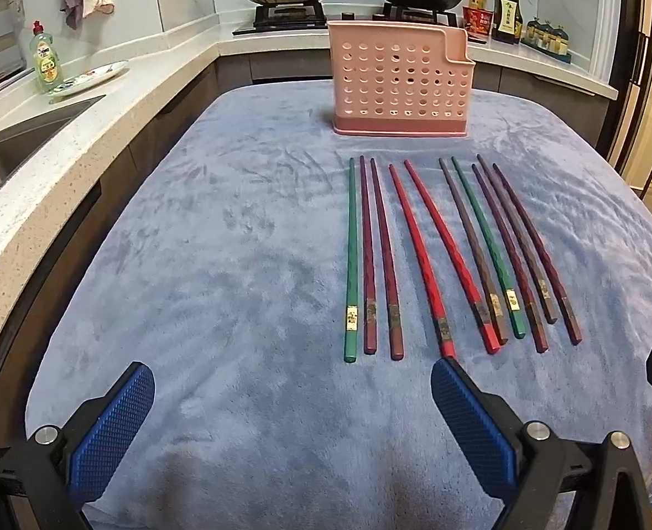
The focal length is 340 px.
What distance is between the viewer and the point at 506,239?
0.270 meters

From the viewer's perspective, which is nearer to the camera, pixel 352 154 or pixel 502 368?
pixel 502 368

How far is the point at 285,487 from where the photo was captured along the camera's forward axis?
0.147m

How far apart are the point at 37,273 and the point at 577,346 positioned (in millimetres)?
437

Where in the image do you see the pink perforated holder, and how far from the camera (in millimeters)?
(401, 79), 353 millimeters

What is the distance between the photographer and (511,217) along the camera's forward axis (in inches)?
11.34

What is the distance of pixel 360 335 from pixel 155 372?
0.442 ft

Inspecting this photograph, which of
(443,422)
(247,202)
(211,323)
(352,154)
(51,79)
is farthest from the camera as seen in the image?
(51,79)

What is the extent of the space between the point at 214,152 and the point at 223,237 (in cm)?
16.5

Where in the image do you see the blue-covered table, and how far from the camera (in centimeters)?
(206,289), 23.8 centimeters

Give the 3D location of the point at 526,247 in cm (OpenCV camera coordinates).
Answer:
(17.6, -1.4, 26.1)

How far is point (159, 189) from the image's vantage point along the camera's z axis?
33.4 centimetres

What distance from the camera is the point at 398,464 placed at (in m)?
0.155

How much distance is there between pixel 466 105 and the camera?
0.383m

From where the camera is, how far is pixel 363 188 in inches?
12.62

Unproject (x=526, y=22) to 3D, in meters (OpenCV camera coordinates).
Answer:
(0.949, -1.076, 1.043)

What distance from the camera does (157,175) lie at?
35.7 centimetres

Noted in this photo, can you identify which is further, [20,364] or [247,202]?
[247,202]

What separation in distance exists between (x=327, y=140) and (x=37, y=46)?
0.867 m
